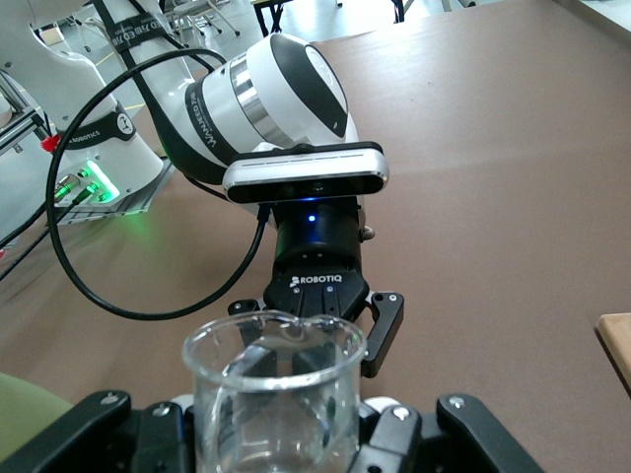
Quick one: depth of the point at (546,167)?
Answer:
Estimated at 53.2 cm.
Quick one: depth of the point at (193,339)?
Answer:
Estimated at 12.8 cm.
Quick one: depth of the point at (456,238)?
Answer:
Estimated at 47.5 cm.
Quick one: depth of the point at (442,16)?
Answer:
Estimated at 110.0 cm.
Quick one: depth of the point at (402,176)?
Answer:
Estimated at 59.0 cm.
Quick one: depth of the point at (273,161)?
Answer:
Estimated at 25.3 cm.
